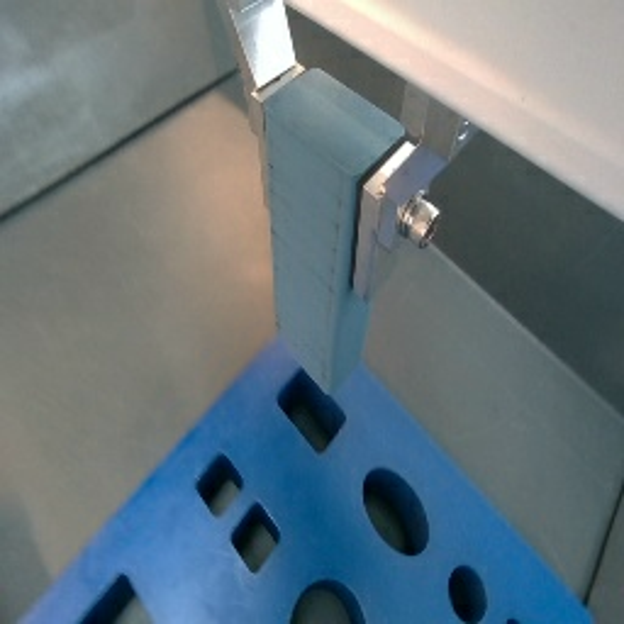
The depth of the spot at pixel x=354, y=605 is 22.1 centimeters.
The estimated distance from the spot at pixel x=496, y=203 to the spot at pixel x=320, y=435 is 21.4 centimeters.
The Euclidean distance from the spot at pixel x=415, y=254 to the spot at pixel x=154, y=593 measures 30.7 centimeters.
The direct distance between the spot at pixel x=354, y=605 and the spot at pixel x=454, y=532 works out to 6.8 centimeters.
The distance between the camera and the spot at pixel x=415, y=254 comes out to 38.3 centimeters.
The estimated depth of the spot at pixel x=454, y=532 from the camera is 22.8 centimeters.
